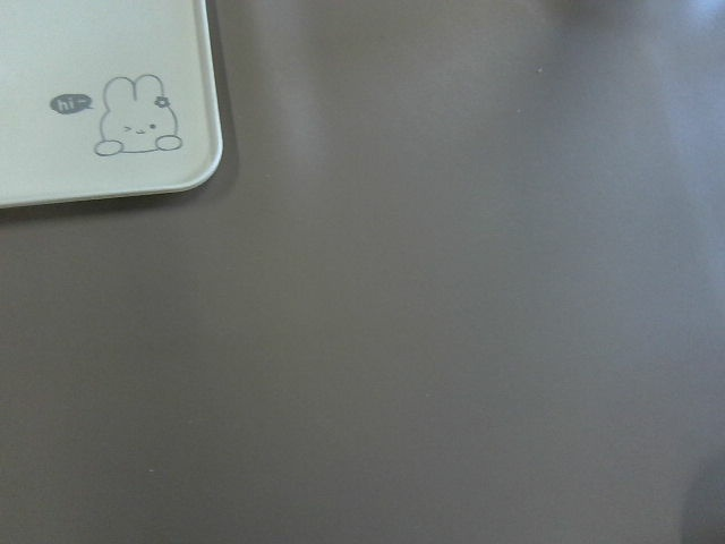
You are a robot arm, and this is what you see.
point (352,513) camera depth ... 339 millimeters
point (376,158) depth from viewpoint ... 402 millimeters
depth at point (446,466) ... 354 millimeters
point (644,299) depth (from camera) ... 402 millimeters
distance from point (352,513) to point (644,299) ... 267 millimeters
distance from camera to point (163,20) ... 405 millimeters
